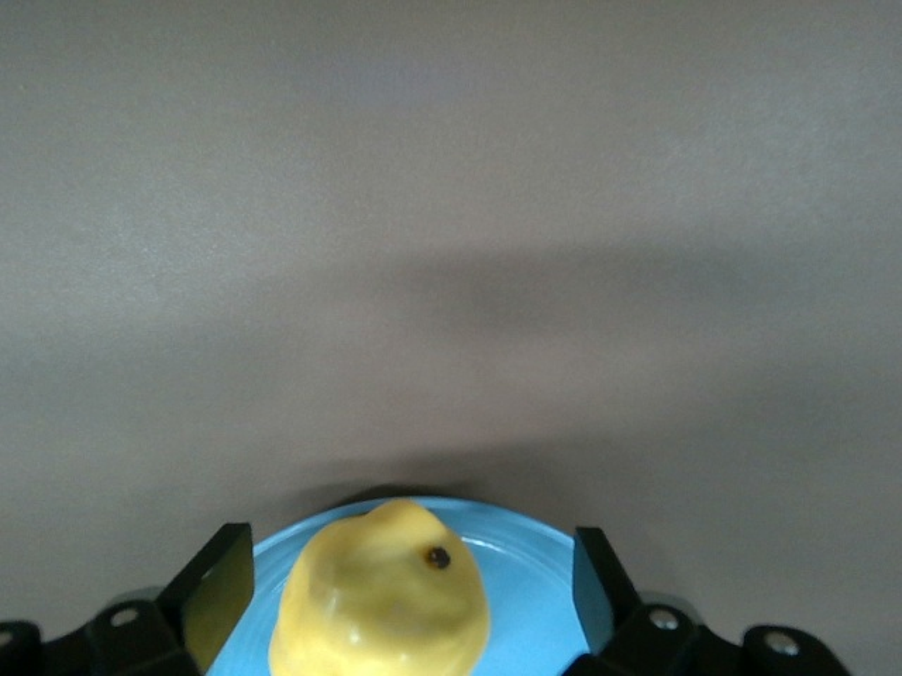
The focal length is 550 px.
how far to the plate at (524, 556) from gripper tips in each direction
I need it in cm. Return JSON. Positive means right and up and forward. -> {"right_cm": 3.7, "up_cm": -2.3, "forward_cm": 3.1}
